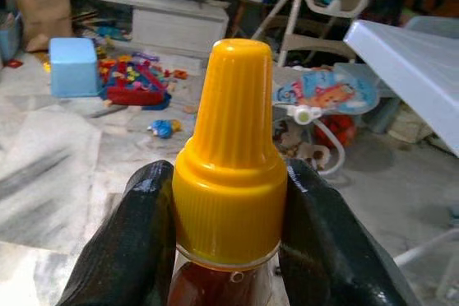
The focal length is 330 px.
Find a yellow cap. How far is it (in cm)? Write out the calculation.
Location: (229, 183)
Edge pixels: (220, 267), (244, 39)
Size in pixels = √((244 - 220)² + (267 - 39)²) = 229 px
Real size ≈ 5.1 cm
Distance from the camera = focal length × real size / size in pixels = 330 × 5.1 / 229 = 7.3 cm
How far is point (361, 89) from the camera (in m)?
1.342
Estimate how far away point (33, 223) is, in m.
1.009
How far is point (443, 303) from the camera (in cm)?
101.7
